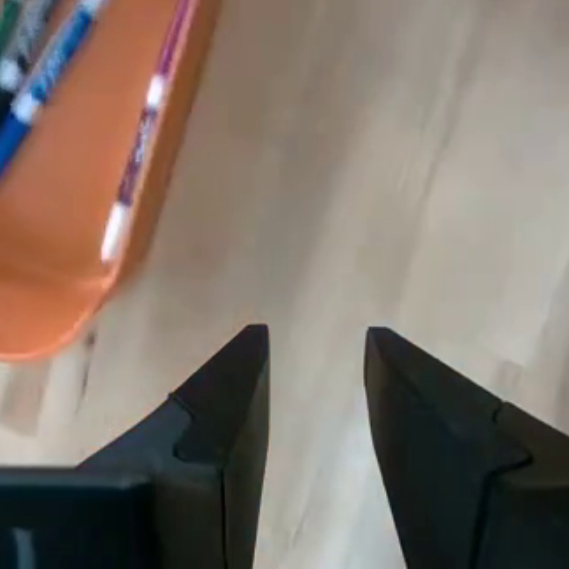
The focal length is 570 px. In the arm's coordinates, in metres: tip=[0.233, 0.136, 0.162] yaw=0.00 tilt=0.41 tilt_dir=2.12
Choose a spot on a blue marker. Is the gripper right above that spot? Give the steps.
Blue marker: pixel (69, 39)
Spot straight below the gripper: (373, 299)
Offset right in the image: about -0.141 m
Offset up in the image: about 0.124 m
Image right, in the arm's axes = (cos(yaw), sin(yaw)) = (cos(0.00), sin(0.00)) = (1.000, 0.000)
Image up, in the arm's axes = (-sin(yaw), cos(yaw)) = (0.000, 1.000)
Move = offset right * image right + offset up * image up = -0.141 * (1.000, 0.000) + 0.124 * (0.000, 1.000) = (-0.141, 0.124) m
New position = tip + move = (0.233, 0.136) + (-0.141, 0.124) = (0.092, 0.260) m
Distance to move = sqrt((-0.141)^2 + 0.124^2) = 0.188 m
Lined up (within 0.02 m)? 0.188 >= 0.02, so no
